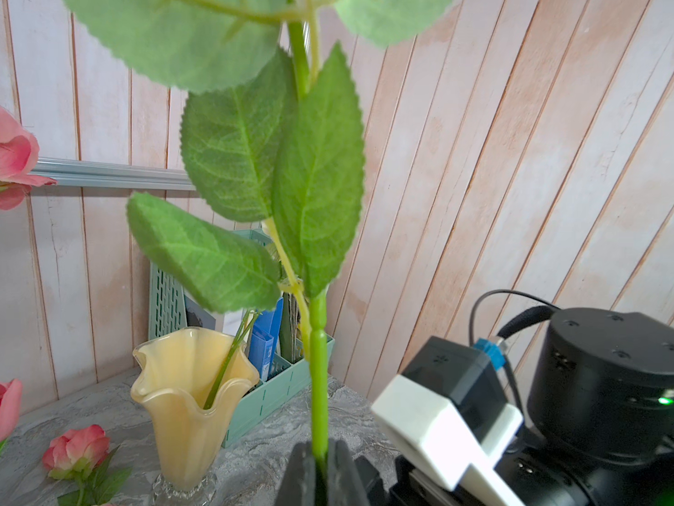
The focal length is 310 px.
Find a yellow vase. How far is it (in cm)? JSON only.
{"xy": [179, 360], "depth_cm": 40.2}
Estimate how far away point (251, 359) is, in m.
0.565
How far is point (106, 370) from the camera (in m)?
0.615
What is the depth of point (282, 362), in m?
0.630
